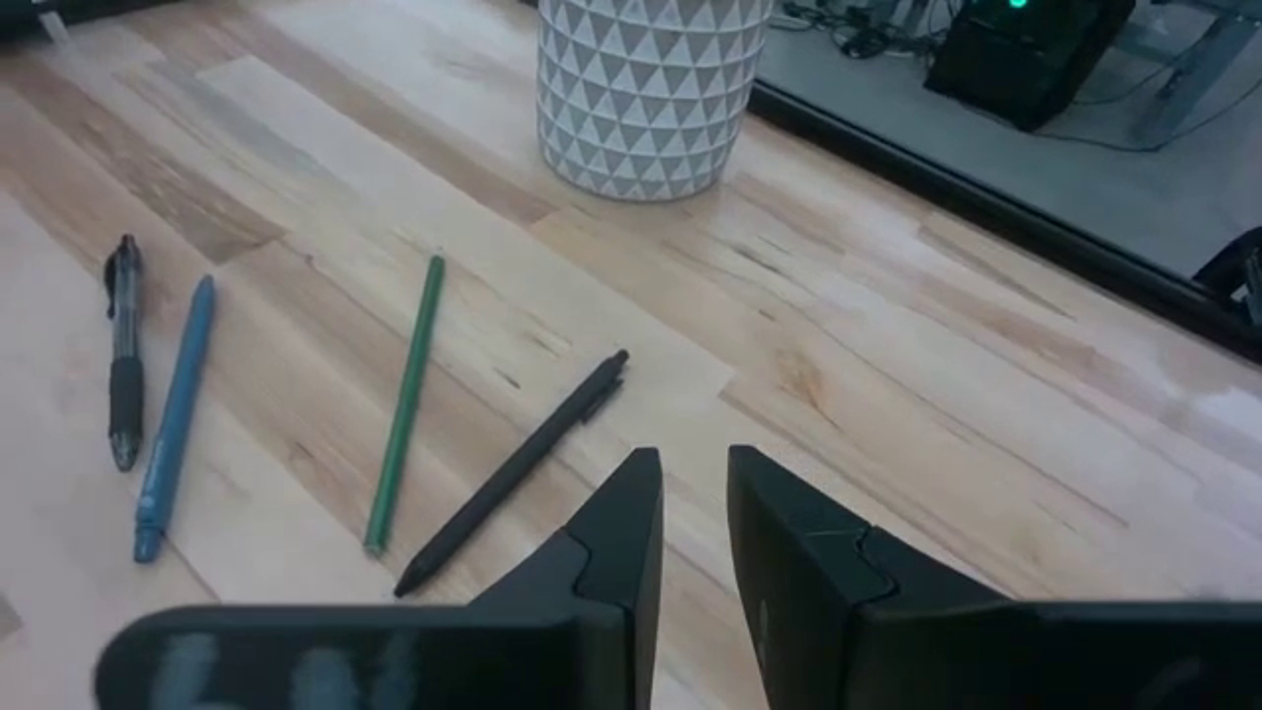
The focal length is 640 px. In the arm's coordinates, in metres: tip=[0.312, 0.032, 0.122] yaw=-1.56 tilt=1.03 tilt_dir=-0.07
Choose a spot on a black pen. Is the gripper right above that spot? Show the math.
Black pen: at (602, 383)
Where the gripper would land: (602, 667)
Offset right in the image ≈ -0.004 m
Offset up in the image ≈ 0.122 m
Image right, in the arm's axes = (cos(yaw), sin(yaw)) = (cos(-1.56), sin(-1.56)) = (0.011, -1.000)
Image up, in the arm's axes = (-sin(yaw), cos(yaw)) = (1.000, 0.011)
Move = offset right × image right + offset up × image up = -0.004 × (0.011, -1.000) + 0.122 × (1.000, 0.011) = (0.122, 0.005) m
Target = tip + move = (0.312, 0.032) + (0.122, 0.005) = (0.434, 0.037) m
Length of the move = √(0.122² + 0.005²) = 0.122 m
Lined up (within 0.02 m)? 0.122 ≥ 0.02, so no
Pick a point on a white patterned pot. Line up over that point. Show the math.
White patterned pot: at (645, 60)
Where the gripper would land: (602, 667)
Offset right in the image ≈ 0.005 m
Offset up in the image ≈ 0.272 m
Image right, in the arm's axes = (cos(yaw), sin(yaw)) = (cos(-1.56), sin(-1.56)) = (0.011, -1.000)
Image up, in the arm's axes = (-sin(yaw), cos(yaw)) = (1.000, 0.011)
Move = offset right × image right + offset up × image up = 0.005 × (0.011, -1.000) + 0.272 × (1.000, 0.011) = (0.272, -0.002) m
Target = tip + move = (0.312, 0.032) + (0.272, -0.002) = (0.584, 0.030) m
Length of the move = √(0.272² + (-0.002)²) = 0.272 m
Already lined up (within 0.02 m)? 0.272 ≥ 0.02, so no
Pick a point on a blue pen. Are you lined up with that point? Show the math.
Blue pen: at (160, 486)
Where the gripper would land: (602, 667)
Offset right in the image ≈ -0.169 m
Offset up in the image ≈ 0.057 m
Image right, in the arm's axes = (cos(yaw), sin(yaw)) = (cos(-1.56), sin(-1.56)) = (0.011, -1.000)
Image up, in the arm's axes = (-sin(yaw), cos(yaw)) = (1.000, 0.011)
Move = offset right × image right + offset up × image up = -0.169 × (0.011, -1.000) + 0.057 × (1.000, 0.011) = (0.055, 0.170) m
Target = tip + move = (0.312, 0.032) + (0.055, 0.170) = (0.367, 0.202) m
Length of the move = √(0.055² + 0.170²) = 0.179 m
Lined up (within 0.02 m)? 0.179 ≥ 0.02, so no
